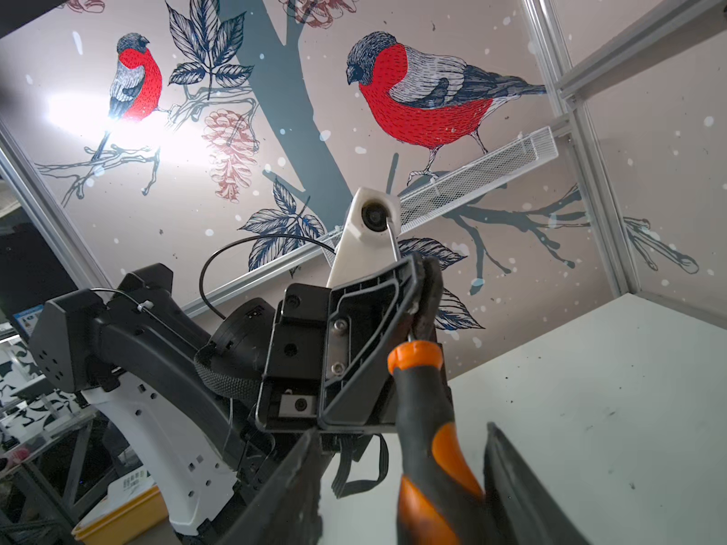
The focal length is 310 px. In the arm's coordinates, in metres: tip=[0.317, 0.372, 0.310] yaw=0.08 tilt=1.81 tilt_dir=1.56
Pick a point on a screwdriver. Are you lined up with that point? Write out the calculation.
Screwdriver: pixel (424, 410)
Where the gripper would land if lowered vertically: (400, 443)
Offset right in the picture ~ 0.011 m
Offset up in the picture ~ -0.001 m
Picture right, in the arm's axes = (cos(yaw), sin(yaw)) = (cos(0.08), sin(0.08)) = (0.997, 0.080)
Picture up, in the arm's axes = (-sin(yaw), cos(yaw)) = (-0.080, 0.997)
Move = offset right * picture right + offset up * picture up = 0.011 * (0.997, 0.080) + (-0.001) * (-0.080, 0.997) = (0.011, 0.000) m
Target = tip + move = (0.317, 0.372) + (0.011, 0.000) = (0.328, 0.372) m
Length of the move = sqrt(0.011**2 + 0.000**2) = 0.011 m
Lined up (within 0.02 m)? 0.011 < 0.02, so yes
